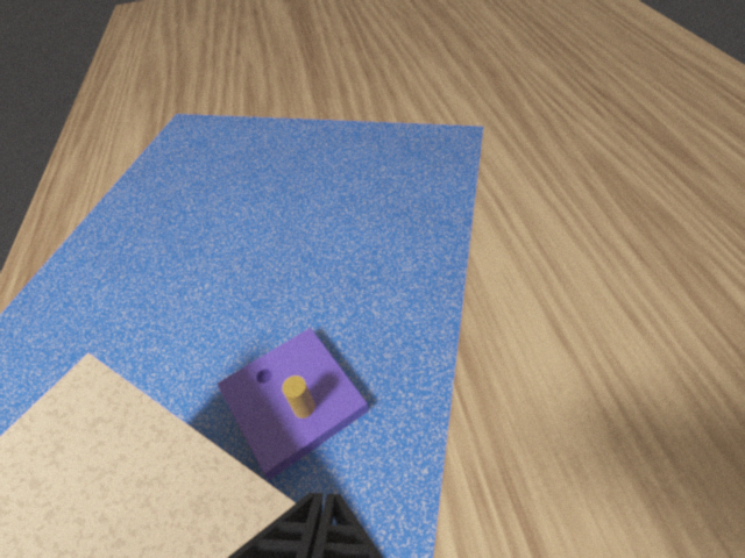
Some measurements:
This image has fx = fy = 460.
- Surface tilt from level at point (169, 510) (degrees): 32
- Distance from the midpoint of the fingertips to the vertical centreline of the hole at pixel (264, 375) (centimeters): 15
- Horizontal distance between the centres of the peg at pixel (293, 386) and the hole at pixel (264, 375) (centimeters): 4
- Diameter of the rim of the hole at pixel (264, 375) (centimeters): 1
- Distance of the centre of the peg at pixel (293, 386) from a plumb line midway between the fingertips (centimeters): 11
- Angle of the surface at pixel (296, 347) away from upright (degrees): 90
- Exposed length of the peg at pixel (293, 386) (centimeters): 3
